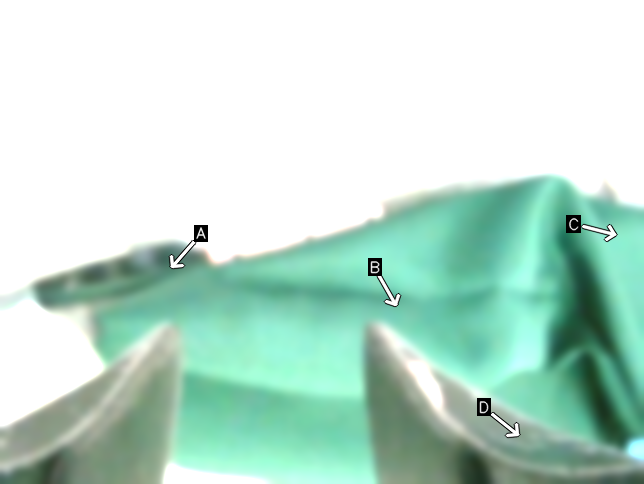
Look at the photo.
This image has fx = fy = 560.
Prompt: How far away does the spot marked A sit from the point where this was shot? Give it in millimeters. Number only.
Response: 244

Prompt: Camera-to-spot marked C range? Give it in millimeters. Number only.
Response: 441

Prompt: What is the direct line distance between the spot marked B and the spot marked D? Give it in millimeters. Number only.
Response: 209

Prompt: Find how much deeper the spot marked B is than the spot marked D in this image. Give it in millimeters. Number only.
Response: 209

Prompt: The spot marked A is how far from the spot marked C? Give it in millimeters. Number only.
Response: 348

